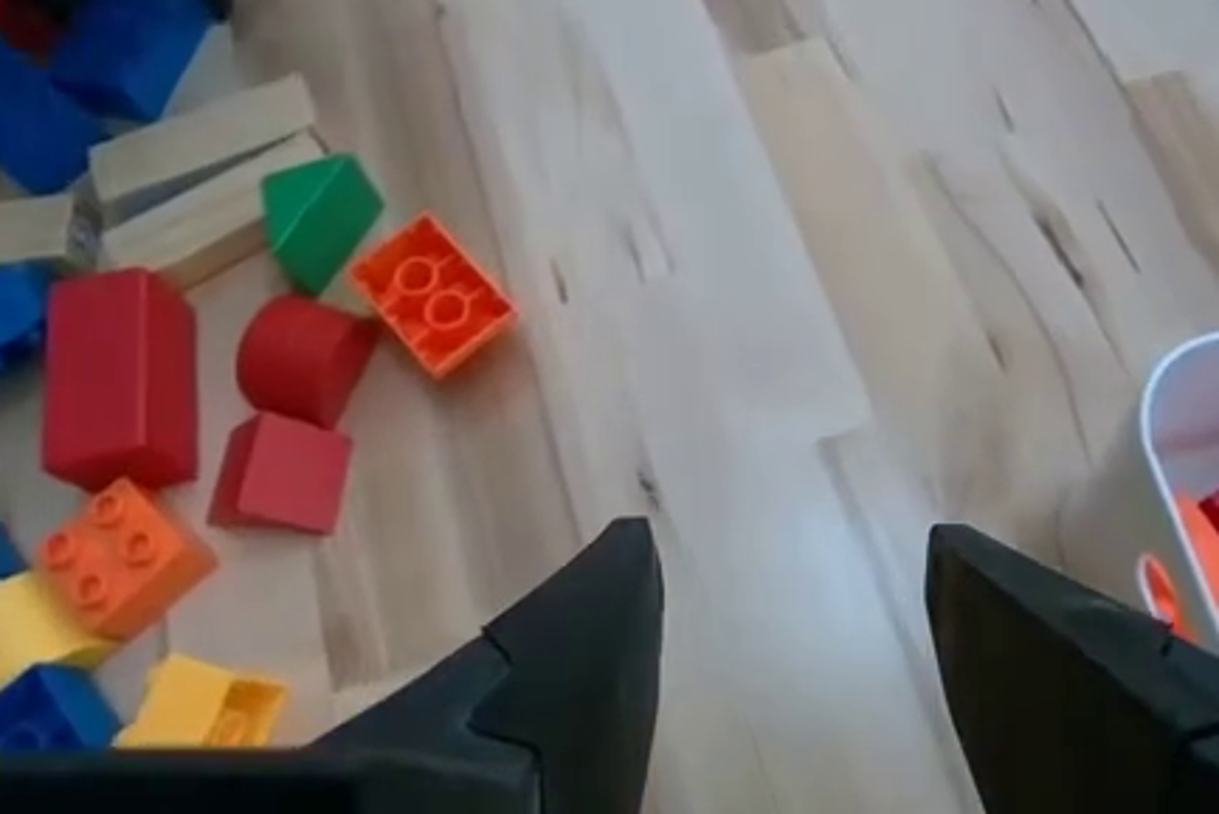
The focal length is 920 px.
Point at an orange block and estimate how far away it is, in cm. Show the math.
Location: (122, 561)
Edge pixels: (80, 515), (168, 610)
Size in the image = √((168 − 80)² + (610 − 515)²) = 129 px
Actual size ≈ 3.6 cm
Depth = focal length × actual size / size in the image = 920 × 3.6 / 129 = 25.7 cm
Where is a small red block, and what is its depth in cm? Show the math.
Location: (285, 468)
Edge pixels: (225, 464), (342, 494)
Size in the image = √((342 − 225)² + (494 − 464)²) = 121 px
Actual size ≈ 3.4 cm
Depth = focal length × actual size / size in the image = 920 × 3.4 / 121 = 25.9 cm
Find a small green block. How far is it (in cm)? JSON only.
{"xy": [322, 201], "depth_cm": 28.8}
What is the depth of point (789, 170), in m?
0.319
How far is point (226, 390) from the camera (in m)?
0.294
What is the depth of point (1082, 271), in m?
0.301
